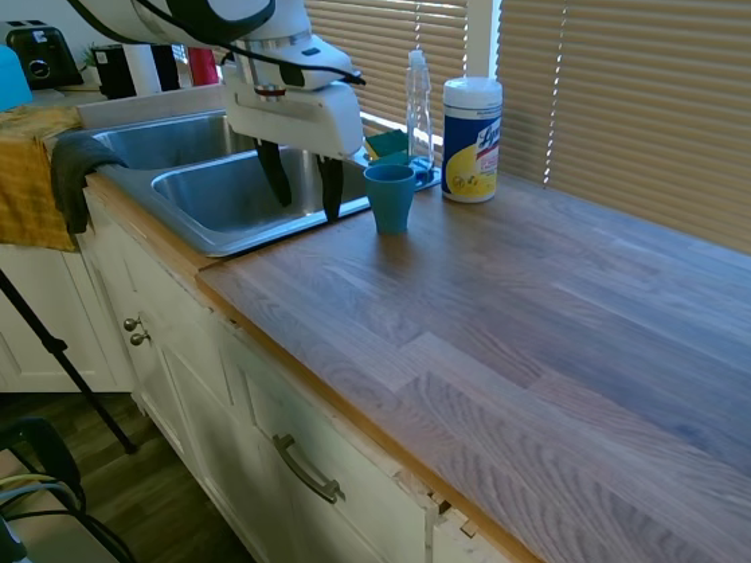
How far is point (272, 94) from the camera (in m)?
0.57
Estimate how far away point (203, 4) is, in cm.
42.9
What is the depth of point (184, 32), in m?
0.45
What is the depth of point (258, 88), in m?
0.57
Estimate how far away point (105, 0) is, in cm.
45.8
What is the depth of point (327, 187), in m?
0.62
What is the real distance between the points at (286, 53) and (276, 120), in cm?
9.3
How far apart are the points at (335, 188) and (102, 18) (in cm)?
27.4
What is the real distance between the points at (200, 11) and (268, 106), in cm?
17.2
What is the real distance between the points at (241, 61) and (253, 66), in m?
0.02
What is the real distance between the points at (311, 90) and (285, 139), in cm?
9.3
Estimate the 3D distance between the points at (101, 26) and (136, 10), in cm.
7.0
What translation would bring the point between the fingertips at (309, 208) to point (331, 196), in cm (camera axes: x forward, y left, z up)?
-5.1, -3.8, 0.8
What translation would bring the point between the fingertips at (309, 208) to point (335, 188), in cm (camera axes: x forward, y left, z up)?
-5.1, -4.3, 1.8
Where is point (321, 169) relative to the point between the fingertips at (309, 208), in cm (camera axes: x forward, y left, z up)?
-7.1, -3.1, 3.6
